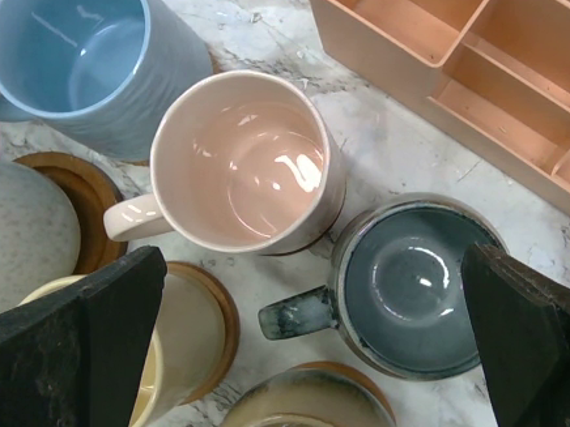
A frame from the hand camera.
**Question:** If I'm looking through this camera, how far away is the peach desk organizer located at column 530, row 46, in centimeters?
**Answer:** Maybe 27.9 cm.

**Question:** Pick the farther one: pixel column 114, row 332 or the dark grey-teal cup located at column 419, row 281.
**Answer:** My answer is the dark grey-teal cup located at column 419, row 281.

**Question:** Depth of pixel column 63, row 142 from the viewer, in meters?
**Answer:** About 0.368 m from the camera.

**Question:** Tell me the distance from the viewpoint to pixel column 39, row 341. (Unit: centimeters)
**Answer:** Roughly 9.1 cm.

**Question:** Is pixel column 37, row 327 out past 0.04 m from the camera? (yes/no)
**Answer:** yes

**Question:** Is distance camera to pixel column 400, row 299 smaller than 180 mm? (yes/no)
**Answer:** no

